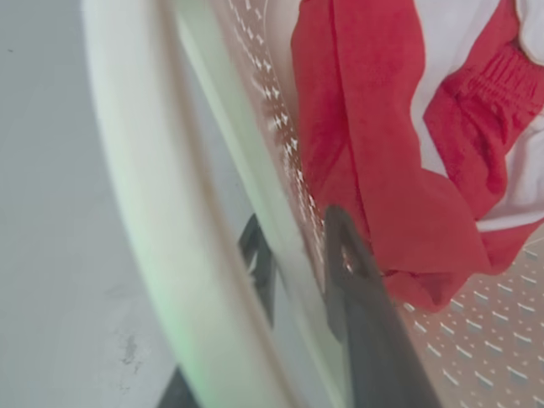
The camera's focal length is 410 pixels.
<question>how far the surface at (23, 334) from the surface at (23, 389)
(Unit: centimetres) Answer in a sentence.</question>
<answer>I'd say 4.5 cm.</answer>
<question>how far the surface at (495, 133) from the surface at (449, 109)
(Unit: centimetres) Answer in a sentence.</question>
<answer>I'd say 2.3 cm.</answer>
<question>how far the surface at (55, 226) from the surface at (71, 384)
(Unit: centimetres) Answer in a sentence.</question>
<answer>I'd say 12.0 cm.</answer>
